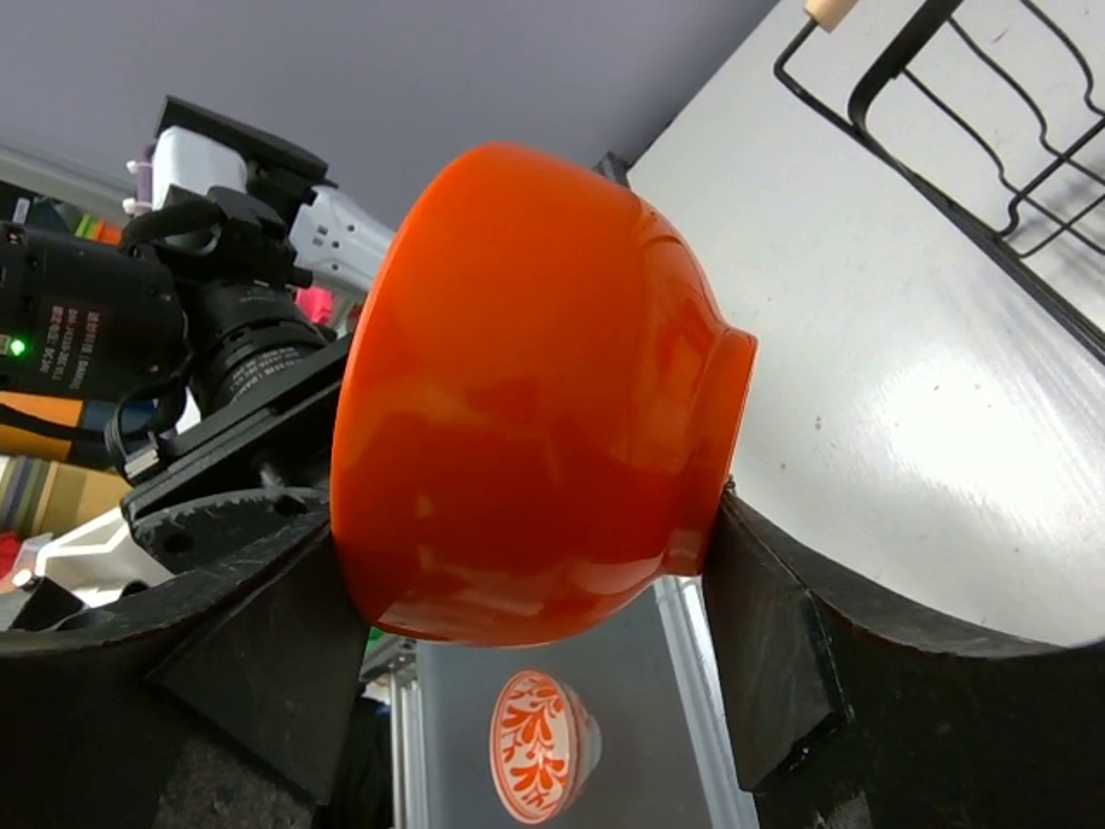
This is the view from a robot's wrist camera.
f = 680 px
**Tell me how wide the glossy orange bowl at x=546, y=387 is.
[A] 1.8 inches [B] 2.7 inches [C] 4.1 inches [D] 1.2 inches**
B

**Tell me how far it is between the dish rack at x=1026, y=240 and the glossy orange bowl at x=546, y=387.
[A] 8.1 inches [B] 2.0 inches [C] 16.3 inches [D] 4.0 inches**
C

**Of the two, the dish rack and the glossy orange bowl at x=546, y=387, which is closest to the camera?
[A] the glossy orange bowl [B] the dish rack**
A

